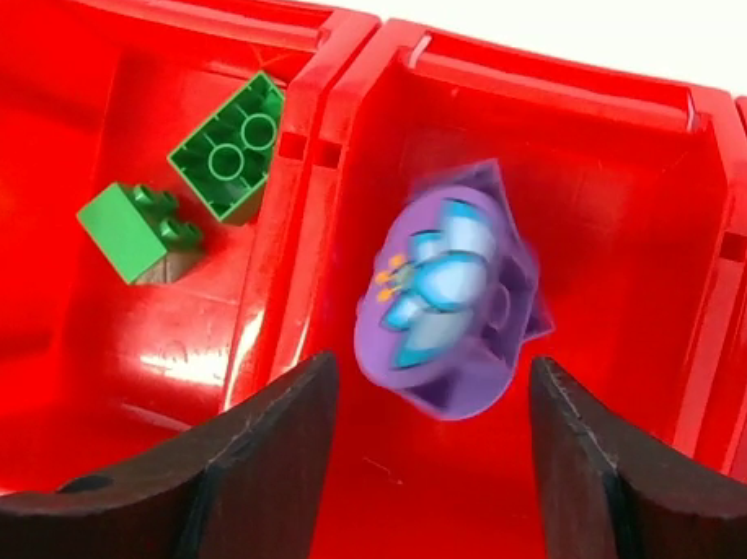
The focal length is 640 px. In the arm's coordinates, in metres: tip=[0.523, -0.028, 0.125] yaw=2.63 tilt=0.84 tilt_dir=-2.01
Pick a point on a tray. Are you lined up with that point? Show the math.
Tray: pixel (327, 83)
Spot straight below the gripper: (440, 358)
Error right in the image ≈ -0.032 m
Error up in the image ≈ 0.074 m
Image right, in the arm's axes = (cos(yaw), sin(yaw)) = (cos(2.63), sin(2.63)) = (-0.872, 0.490)
Image up, in the arm's axes = (-sin(yaw), cos(yaw)) = (-0.490, -0.872)
Move = error right × image right + error up × image up = -0.032 × (-0.872, 0.490) + 0.074 × (-0.490, -0.872) = (-0.008, -0.080) m
Target = tip + move = (0.523, -0.028) + (-0.008, -0.080) = (0.515, -0.108) m
Length of the move = √((-0.008)² + (-0.080)²) = 0.080 m
Lined up (within 0.02 m)? 0.080 ≥ 0.02, so no
